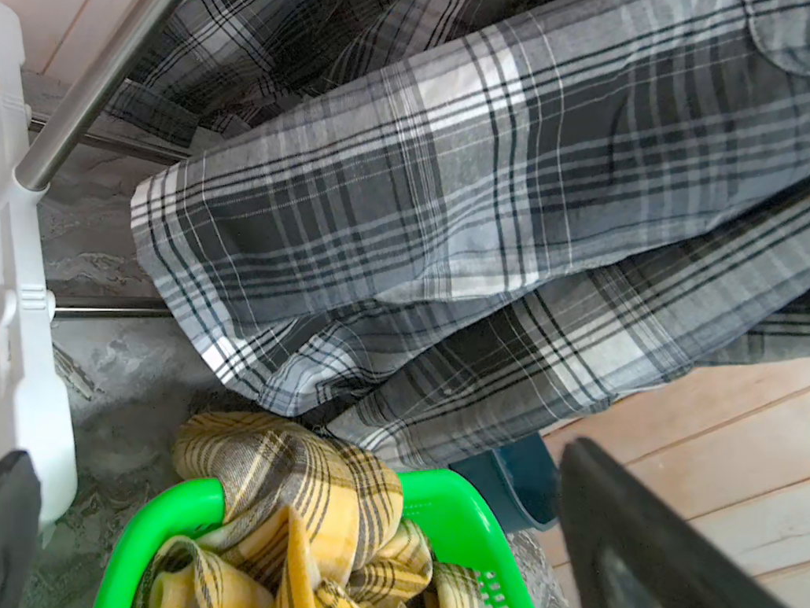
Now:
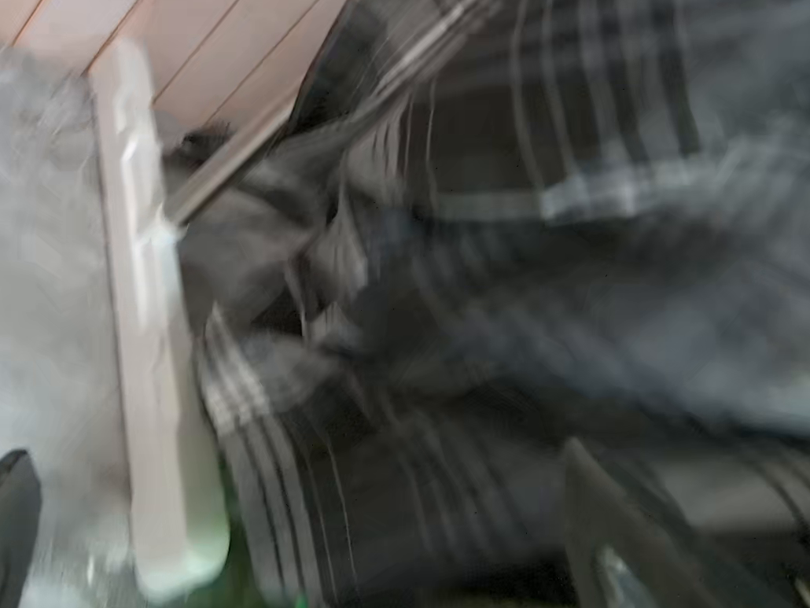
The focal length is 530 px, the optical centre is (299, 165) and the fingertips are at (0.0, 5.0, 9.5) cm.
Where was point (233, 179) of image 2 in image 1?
[80, 132]
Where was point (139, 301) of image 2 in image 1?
out of view
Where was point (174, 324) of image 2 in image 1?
[30, 281]
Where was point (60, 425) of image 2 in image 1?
out of view
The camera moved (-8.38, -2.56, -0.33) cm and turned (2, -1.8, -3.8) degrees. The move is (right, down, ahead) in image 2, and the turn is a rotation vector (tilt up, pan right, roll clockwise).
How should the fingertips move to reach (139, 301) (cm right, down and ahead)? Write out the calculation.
In image 1: out of view, so can't triangulate
Depth by eye ~ 34.2 cm
Right of the camera ~ -10.3 cm
Down from the camera ~ 8.2 cm
Offset = (right, down, depth) - fingertips = (-10.3, 8.2, 34.2) - (0.0, 5.0, 9.5) = (-10.3, 3.2, 24.7) cm
If I closed now, would that point be between the fingertips? no
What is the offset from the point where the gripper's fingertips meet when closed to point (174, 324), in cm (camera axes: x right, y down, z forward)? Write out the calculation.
In image 1: (30, 281)
Lens distortion: small
With the camera's turn undone = (30, 281) rotated by (-2, 1.8, 3.8) degrees = (41, 281)
Disparity in x = 41 - 174 = -133 px
Pixels from centre = 41 - 299 = -258 px
Depth = (focal length * move right - pixels from centre * move ahead) / disparity = (530 * (-8.38) - (-258) * (-0.33)) / (-133) = (-4441.4 - 85.14) / (-133) = -4526.54 / (-133) = 34.0 cm
Right of the camera ~ -8.0 cm
Down from the camera ~ 9.6 cm
Offset = (right, down, depth) - fingertips = (-8.0, 9.6, 34.0) - (0.0, 5.0, 9.5) = (-8.0, 4.6, 24.5) cm
If I closed now, would that point be between the fingertips? no
